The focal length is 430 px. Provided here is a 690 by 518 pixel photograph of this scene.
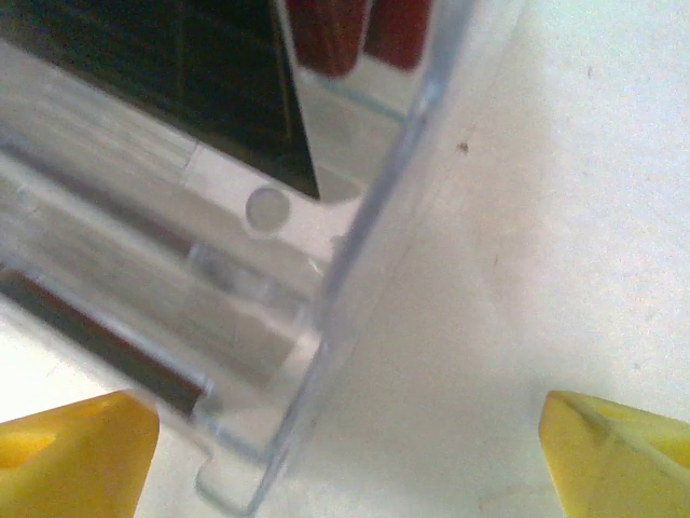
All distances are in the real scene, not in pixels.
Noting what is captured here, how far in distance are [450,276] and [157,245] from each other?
0.079m

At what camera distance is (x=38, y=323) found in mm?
123

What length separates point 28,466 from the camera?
0.062m

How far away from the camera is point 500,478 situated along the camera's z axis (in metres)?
0.100

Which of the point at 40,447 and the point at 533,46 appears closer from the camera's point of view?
the point at 40,447

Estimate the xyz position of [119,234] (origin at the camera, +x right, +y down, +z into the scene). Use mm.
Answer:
(-63, -7, 119)

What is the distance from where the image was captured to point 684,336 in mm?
94

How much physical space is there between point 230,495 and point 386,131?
10.3 centimetres

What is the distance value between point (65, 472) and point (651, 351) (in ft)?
0.387

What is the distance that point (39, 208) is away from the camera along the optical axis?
4.85 inches

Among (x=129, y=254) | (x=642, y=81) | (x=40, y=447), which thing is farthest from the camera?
(x=129, y=254)

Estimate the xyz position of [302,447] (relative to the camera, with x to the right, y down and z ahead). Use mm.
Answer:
(-10, 48, 108)

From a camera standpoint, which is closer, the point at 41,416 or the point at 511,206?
the point at 41,416

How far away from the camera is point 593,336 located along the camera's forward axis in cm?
9.7

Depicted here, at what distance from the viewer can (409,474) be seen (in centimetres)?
10.4

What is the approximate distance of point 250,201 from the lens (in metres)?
0.112

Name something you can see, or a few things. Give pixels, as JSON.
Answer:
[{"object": "clear tray", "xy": [323, 356]}]
